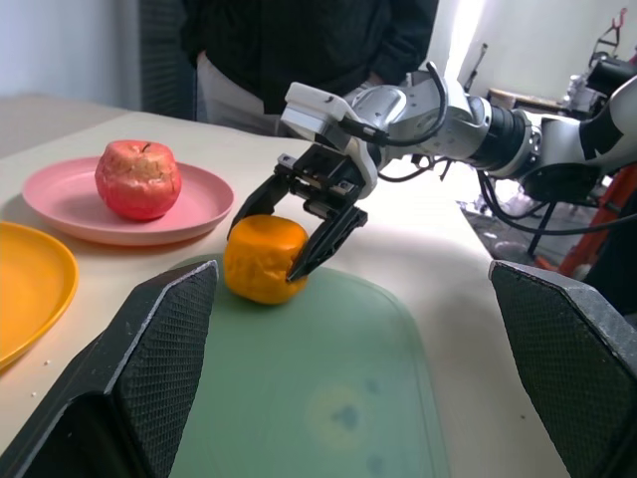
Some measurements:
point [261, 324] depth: 28.3 cm
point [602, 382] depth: 6.3 cm
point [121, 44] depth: 96.5 cm
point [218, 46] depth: 84.1 cm
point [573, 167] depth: 34.9 cm
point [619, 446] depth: 6.2 cm
